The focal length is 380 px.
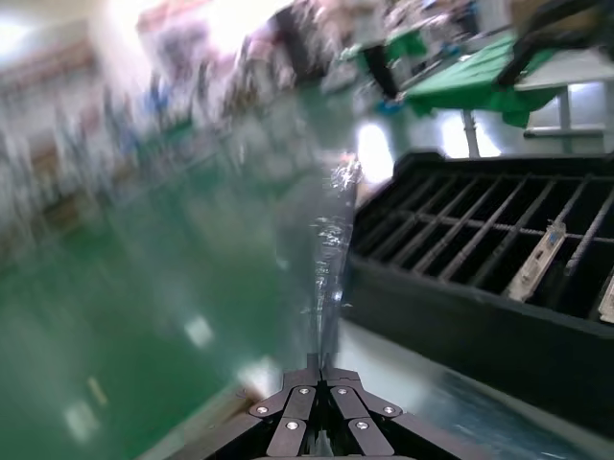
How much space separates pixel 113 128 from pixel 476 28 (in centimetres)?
501.1

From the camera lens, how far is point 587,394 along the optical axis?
13.29 inches

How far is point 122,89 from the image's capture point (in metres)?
5.141

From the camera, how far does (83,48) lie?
16.086 feet

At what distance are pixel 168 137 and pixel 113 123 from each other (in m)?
0.737

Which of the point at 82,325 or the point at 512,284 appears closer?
the point at 512,284

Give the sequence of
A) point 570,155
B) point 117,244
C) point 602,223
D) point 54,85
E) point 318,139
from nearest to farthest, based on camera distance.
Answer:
point 602,223 → point 570,155 → point 117,244 → point 318,139 → point 54,85

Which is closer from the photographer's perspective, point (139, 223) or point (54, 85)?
point (139, 223)

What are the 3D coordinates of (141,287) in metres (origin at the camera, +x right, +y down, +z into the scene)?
(-1.239, 0.448, 2.851)

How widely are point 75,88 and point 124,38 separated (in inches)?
36.77

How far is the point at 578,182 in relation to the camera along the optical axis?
1.700 feet

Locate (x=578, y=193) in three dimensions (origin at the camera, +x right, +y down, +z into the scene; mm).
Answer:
(366, -47, 497)

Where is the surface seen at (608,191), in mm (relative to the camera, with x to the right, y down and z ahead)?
(398, -48, 487)

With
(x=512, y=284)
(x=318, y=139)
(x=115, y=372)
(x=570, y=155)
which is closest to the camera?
(x=512, y=284)

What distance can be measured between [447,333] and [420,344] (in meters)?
0.068

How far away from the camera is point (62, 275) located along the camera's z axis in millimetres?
3686

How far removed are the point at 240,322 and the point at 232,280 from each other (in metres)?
0.471

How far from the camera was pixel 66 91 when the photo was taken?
4.948 m

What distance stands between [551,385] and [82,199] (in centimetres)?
606.1

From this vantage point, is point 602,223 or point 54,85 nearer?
point 602,223

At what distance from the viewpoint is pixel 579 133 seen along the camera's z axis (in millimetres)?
2086

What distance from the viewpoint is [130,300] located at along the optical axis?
8.928ft

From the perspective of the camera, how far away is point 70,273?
3.633m
